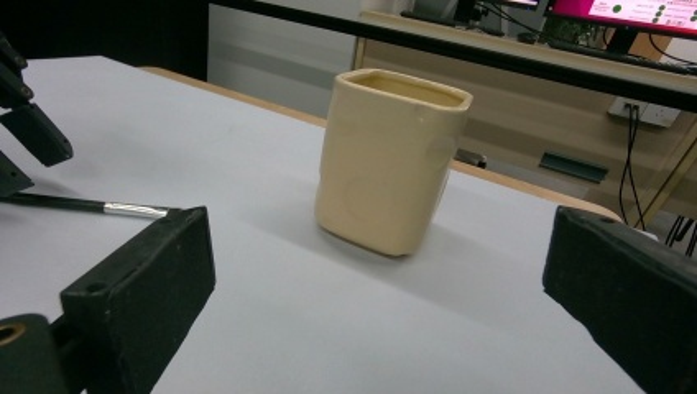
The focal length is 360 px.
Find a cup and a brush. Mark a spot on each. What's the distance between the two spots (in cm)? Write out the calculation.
Cup: pixel (392, 164), depth ≈ 21.1 cm
Brush: pixel (81, 204), depth ≈ 23.3 cm
Offset in the image plane ≈ 20.3 cm
Depth offset = 23.3 − 21.1 = 2.2 cm
Total distance = √(offset in the image plane² + depth offset²) = √(20.3² + 2.2²) = 20.4 cm
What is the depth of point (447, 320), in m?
0.205
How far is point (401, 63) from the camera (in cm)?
140.7
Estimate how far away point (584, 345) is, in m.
0.204
